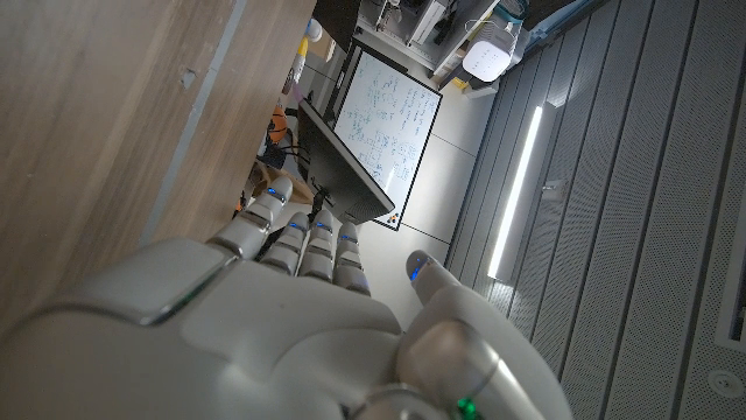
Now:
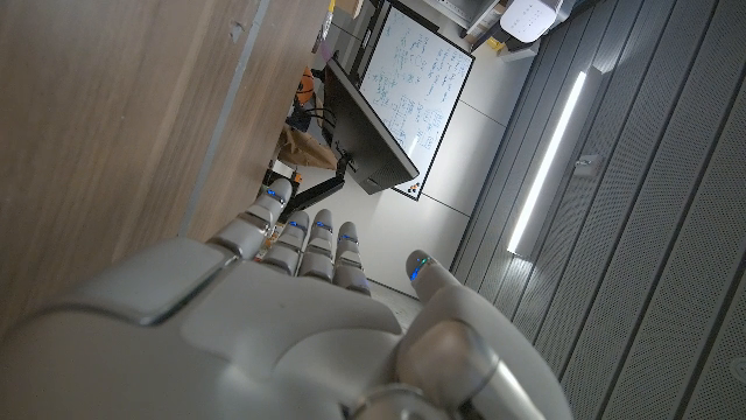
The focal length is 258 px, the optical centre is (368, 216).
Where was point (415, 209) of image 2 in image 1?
[396, 239]
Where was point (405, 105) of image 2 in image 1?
[380, 140]
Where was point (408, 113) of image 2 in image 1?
[383, 147]
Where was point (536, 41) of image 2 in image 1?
[496, 80]
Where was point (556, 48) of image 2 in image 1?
[514, 86]
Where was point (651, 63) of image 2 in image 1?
[595, 98]
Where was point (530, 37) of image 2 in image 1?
[490, 77]
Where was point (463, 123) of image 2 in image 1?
[436, 154]
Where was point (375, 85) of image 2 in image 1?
[351, 122]
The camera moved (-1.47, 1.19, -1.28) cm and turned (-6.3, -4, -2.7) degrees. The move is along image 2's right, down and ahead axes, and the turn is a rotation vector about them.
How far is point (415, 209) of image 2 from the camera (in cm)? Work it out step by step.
Same point in image 1: (396, 239)
Lens distortion: small
Without the rotation = (396, 239) rotated by (6.3, 4, 2.7) degrees = (414, 212)
Shift in y = 212 - 209 = 3 px, too small to triangulate
Estimated depth: about 243.7 cm
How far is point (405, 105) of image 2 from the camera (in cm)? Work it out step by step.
Same point in image 1: (380, 140)
Lens distortion: small, but non-square pixels can throw off triangulation
Estimated depth: about 208.1 cm
